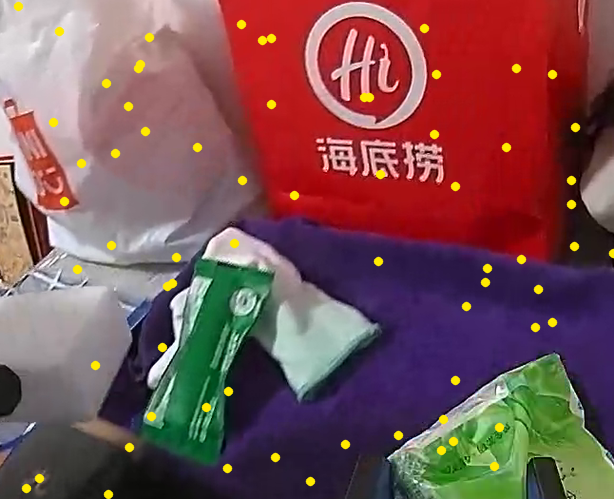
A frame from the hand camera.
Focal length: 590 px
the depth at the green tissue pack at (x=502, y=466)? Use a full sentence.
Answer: The green tissue pack at (x=502, y=466) appears at a camera distance of 115 mm.
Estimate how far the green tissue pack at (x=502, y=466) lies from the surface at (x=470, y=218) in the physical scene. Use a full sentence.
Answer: The distance from the surface at (x=470, y=218) to the green tissue pack at (x=502, y=466) is 272 mm.
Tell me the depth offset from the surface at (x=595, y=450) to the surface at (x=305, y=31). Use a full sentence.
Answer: In this image, the surface at (x=305, y=31) is behind the surface at (x=595, y=450) by roughly 248 mm.
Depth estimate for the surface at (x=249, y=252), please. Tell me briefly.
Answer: The surface at (x=249, y=252) sits 383 mm from the camera.
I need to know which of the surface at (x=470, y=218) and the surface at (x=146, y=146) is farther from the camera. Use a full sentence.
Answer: In terms of distance to the camera, between the surface at (x=470, y=218) and the surface at (x=146, y=146) the larger belongs to the surface at (x=146, y=146).
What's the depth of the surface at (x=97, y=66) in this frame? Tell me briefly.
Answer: The surface at (x=97, y=66) sits 393 mm from the camera.
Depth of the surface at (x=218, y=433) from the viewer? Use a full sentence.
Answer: Along the camera's viewing axis, the surface at (x=218, y=433) is 322 mm out.
